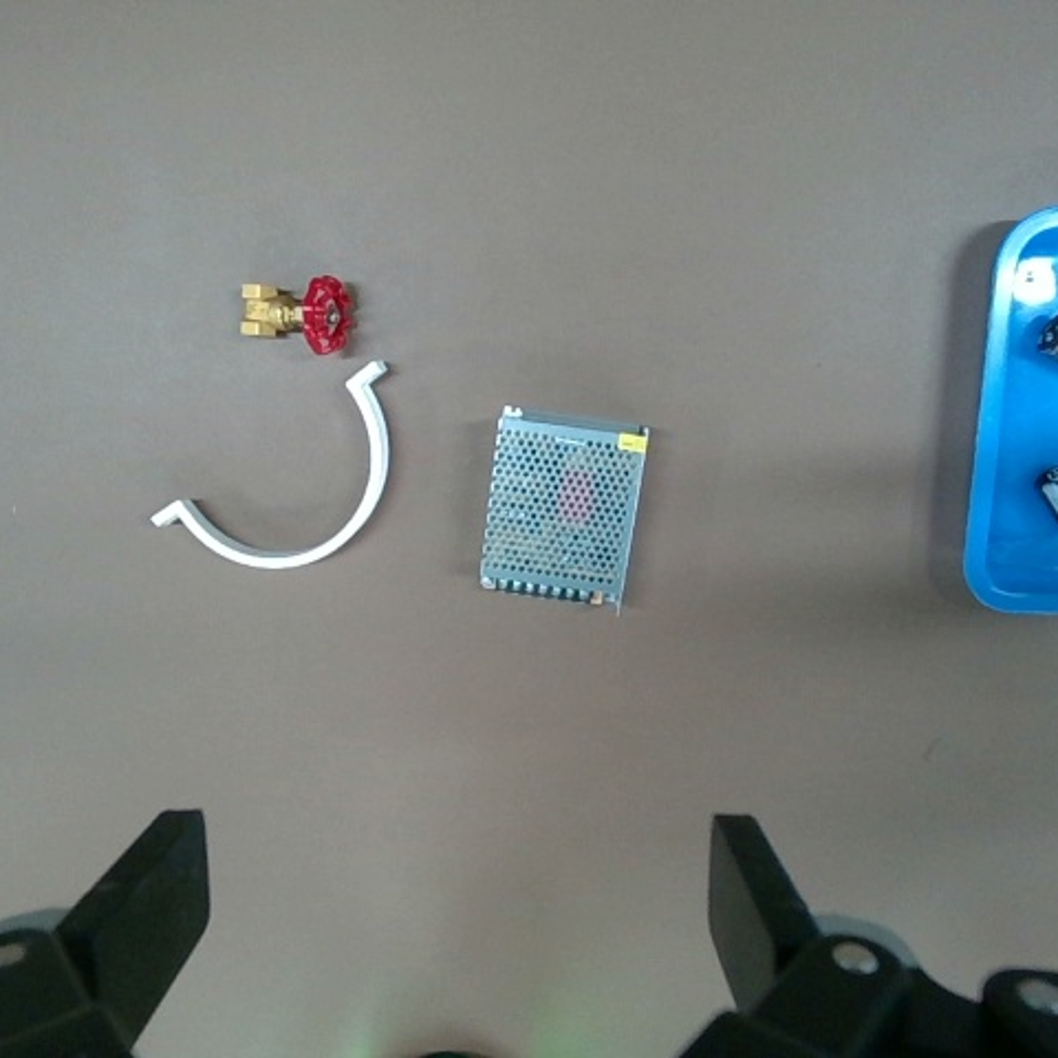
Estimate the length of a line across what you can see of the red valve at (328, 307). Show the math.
Physical size ≈ 4.9 cm
Opposite edges: (328, 276), (328, 353)
Size in the image = 353 - 276 = 77 px
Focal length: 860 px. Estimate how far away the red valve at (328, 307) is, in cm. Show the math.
Distance = focal length × physical size / size in the image = 860 × 4.9 / 77 = 54.7 cm
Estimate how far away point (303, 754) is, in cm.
65.7
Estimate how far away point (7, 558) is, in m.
0.639
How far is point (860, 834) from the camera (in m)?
0.646
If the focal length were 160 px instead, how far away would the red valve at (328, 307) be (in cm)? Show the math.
Distance = focal length × physical size / size in the image = 160 × 4.9 / 77 = 10.2 cm
